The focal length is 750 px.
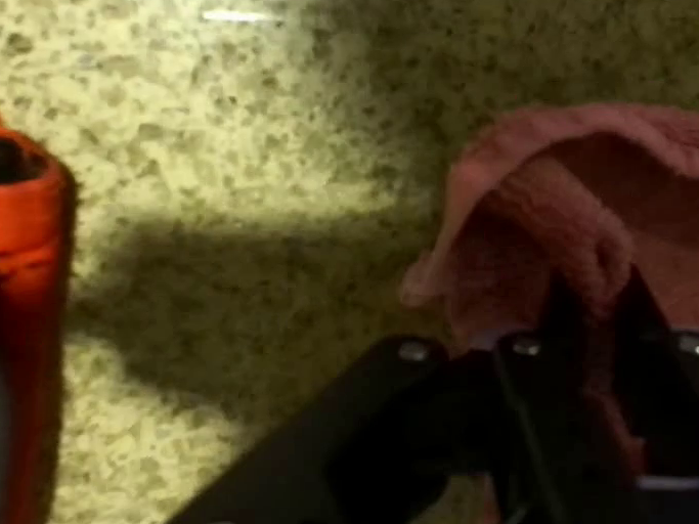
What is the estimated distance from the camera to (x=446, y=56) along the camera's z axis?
0.181 metres

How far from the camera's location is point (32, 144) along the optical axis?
178 millimetres

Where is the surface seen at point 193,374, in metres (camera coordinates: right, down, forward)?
(-0.038, 0.028, 0.198)

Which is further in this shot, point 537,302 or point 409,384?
point 537,302

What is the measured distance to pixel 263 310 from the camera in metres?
0.195

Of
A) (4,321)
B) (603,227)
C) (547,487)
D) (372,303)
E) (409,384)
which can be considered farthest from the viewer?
(372,303)

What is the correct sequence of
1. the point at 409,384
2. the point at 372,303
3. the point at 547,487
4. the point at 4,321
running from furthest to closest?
1. the point at 372,303
2. the point at 4,321
3. the point at 409,384
4. the point at 547,487

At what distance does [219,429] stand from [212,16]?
103 millimetres

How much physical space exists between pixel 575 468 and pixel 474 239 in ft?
0.262

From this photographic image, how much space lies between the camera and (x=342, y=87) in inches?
7.17

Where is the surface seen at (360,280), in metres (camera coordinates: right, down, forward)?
(0.003, 0.005, 0.195)

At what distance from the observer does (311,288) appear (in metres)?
0.194

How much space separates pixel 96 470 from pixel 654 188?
15.5 cm

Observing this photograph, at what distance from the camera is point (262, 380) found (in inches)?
7.87

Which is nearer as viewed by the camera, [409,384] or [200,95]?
[409,384]

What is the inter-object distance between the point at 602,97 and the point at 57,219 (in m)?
0.132

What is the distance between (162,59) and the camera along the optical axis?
7.02 inches

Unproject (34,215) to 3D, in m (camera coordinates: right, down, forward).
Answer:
(-0.064, -0.010, 0.167)

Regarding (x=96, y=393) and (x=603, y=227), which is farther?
(x=96, y=393)

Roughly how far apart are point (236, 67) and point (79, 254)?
0.190 ft

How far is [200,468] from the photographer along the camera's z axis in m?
0.204

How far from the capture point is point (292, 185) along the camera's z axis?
188 millimetres
